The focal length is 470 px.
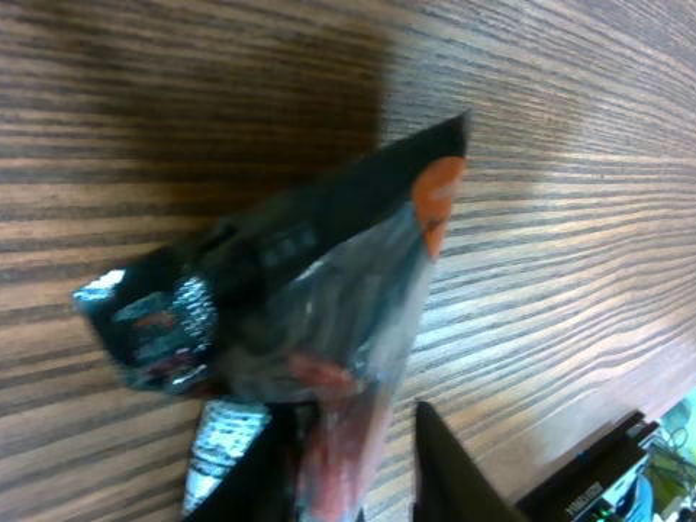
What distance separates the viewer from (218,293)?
0.246 feet

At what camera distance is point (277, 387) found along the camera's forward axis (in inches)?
3.21

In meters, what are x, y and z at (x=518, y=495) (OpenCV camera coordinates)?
(0.109, 0.150, 0.295)

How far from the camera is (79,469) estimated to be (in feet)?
0.31

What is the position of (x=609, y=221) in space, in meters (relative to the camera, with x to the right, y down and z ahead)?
(0.109, -0.017, 0.192)

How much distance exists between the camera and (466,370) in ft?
0.57

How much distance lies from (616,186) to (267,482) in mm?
175

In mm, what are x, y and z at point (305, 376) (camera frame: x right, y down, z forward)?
(-7, 20, 82)

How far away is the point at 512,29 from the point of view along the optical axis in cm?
10.9

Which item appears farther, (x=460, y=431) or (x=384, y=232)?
(x=460, y=431)

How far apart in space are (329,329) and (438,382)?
0.313 ft

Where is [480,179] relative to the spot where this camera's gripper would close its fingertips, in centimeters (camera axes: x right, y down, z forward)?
(3.5, -5.6, 3.3)

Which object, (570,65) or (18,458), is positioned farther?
(570,65)

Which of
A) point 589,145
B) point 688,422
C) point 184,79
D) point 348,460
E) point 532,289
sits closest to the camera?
point 184,79

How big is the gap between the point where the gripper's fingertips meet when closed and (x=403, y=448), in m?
0.09

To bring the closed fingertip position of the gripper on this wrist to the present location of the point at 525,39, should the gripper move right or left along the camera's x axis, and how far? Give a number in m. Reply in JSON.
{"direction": "right", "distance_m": 0.042}

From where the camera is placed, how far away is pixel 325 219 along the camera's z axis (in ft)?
0.26

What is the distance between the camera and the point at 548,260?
0.571ft

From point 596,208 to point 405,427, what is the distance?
11.1 cm

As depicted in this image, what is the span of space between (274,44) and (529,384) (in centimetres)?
19.8

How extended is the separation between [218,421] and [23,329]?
0.141 ft

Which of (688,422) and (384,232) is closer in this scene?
(384,232)

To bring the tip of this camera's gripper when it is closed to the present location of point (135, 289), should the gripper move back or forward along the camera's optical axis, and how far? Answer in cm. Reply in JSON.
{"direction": "back", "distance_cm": 1.9}

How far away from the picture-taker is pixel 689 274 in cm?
30.8

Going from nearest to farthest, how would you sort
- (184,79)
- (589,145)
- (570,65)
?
(184,79)
(570,65)
(589,145)

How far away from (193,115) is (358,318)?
44mm

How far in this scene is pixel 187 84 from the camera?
7.4cm
